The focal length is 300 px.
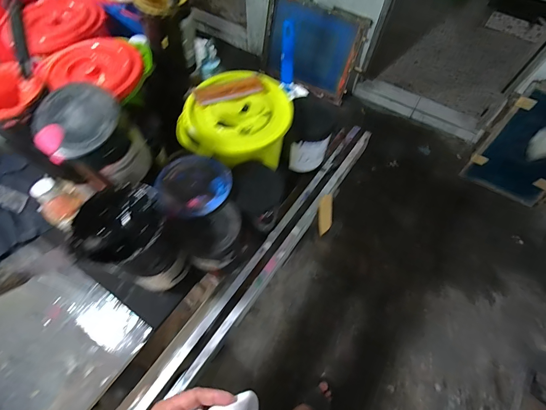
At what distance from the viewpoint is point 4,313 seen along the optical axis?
1.994 ft

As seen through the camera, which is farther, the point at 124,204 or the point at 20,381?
the point at 20,381

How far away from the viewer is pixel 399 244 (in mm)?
1701

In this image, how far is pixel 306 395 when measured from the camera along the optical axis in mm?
1280

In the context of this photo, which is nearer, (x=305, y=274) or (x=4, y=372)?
(x=4, y=372)

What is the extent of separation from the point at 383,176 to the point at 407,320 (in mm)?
819

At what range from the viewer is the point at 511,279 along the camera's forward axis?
1.607 m

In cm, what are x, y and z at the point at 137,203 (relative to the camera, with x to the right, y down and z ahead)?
(-21.2, -0.3, 46.5)

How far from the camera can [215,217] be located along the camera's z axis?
522 mm

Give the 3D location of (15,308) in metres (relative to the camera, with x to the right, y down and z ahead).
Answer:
(-0.533, 0.214, 0.614)

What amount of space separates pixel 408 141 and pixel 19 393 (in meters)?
2.026

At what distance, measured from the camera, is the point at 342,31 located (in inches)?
74.26

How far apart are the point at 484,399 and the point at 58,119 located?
177.6 centimetres

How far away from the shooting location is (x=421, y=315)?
1.485m

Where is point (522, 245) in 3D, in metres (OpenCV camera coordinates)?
(1.346, 0.217, 1.604)

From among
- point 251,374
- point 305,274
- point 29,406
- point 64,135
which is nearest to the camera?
point 64,135

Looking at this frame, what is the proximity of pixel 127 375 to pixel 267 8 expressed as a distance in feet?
6.851

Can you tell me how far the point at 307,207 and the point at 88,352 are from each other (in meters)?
0.538

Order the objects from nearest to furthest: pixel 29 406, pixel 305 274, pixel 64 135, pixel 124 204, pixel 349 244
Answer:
1. pixel 64 135
2. pixel 124 204
3. pixel 29 406
4. pixel 305 274
5. pixel 349 244

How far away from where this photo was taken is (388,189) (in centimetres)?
179.2

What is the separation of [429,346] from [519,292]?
620 mm

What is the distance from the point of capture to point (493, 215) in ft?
5.601

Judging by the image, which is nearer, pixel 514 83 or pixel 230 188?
pixel 230 188
